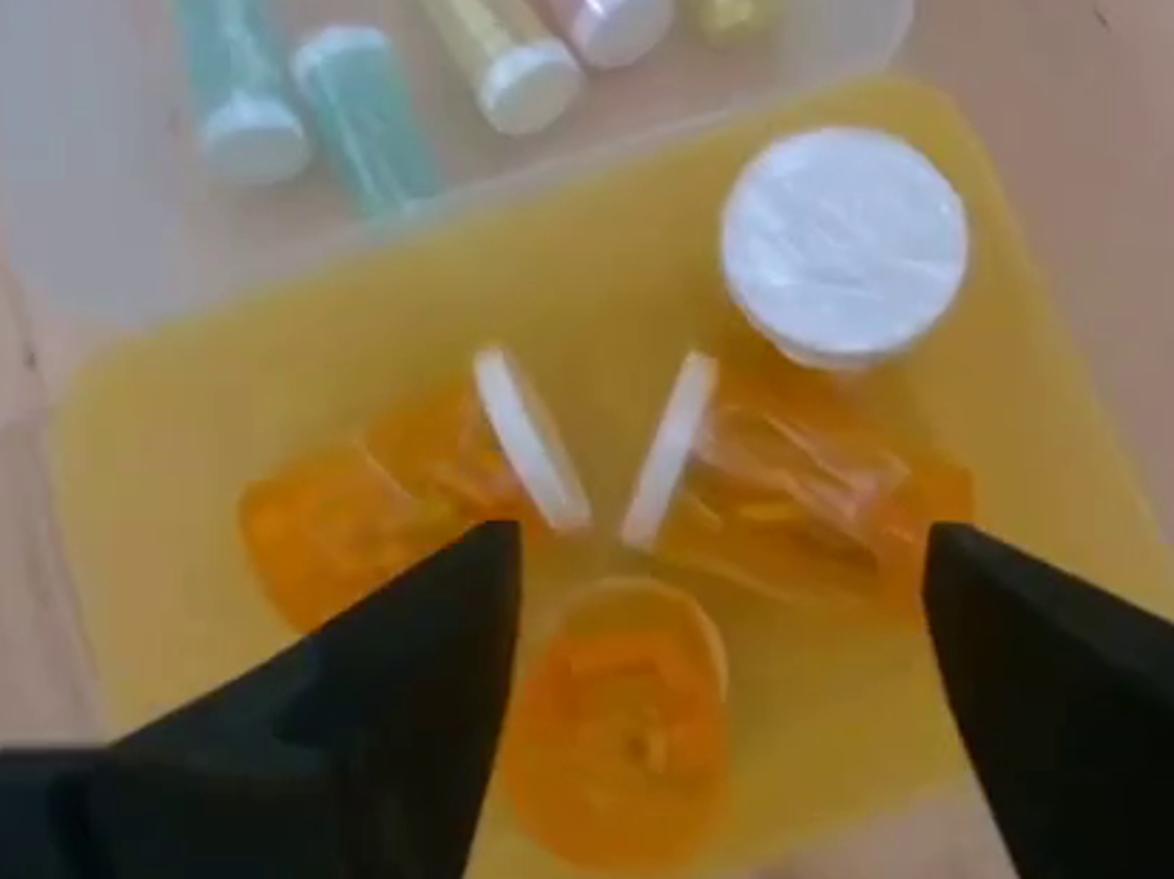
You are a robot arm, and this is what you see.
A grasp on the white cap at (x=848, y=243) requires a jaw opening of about 0.046 metres.
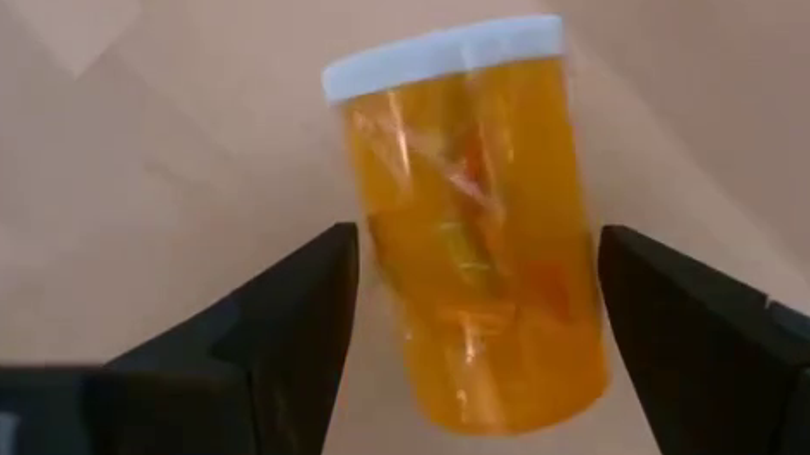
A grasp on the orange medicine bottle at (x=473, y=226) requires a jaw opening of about 0.038 metres.
